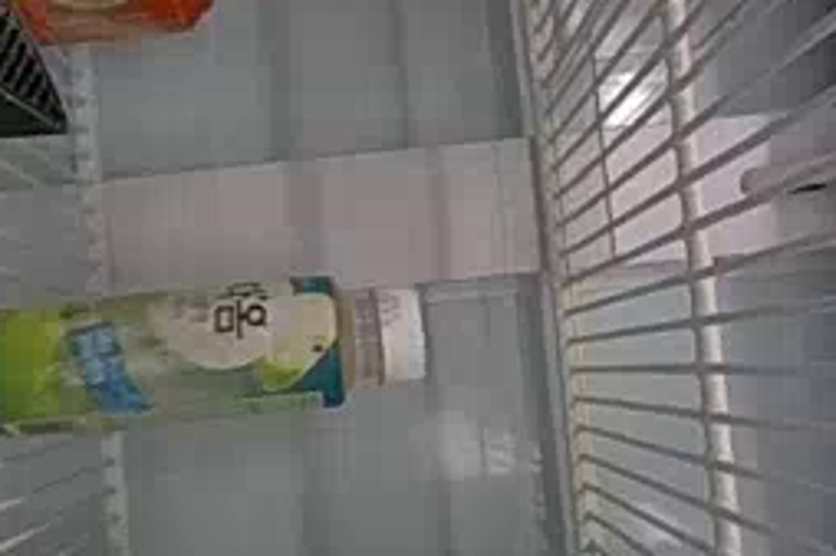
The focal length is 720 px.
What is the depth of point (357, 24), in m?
0.455
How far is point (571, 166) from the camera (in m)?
0.406
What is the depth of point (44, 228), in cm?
43.5
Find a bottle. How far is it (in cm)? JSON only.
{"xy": [248, 350], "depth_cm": 27.4}
